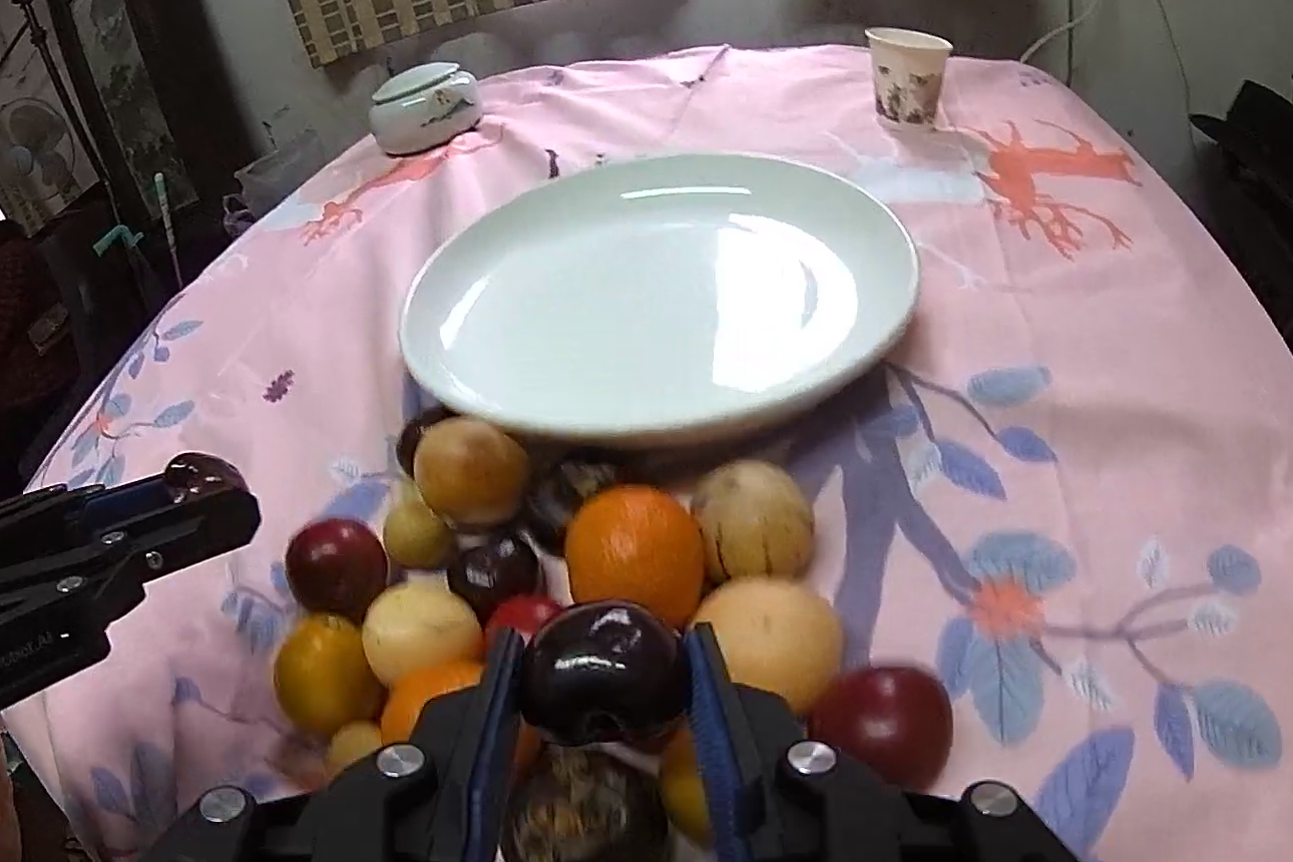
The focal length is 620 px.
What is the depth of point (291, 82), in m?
1.233
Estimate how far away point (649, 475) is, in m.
0.237
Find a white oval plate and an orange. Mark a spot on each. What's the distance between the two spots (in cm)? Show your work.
White oval plate: pixel (680, 296), depth ≈ 30.3 cm
Orange: pixel (635, 544), depth ≈ 17.5 cm
Gap in the image plane ≈ 11.8 cm
Depth gap = 30.3 − 17.5 = 12.8 cm
Distance = √(gap in the image plane² + depth gap²) = √(11.8² + 12.8²) = 17.4 cm
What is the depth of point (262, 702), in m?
0.204
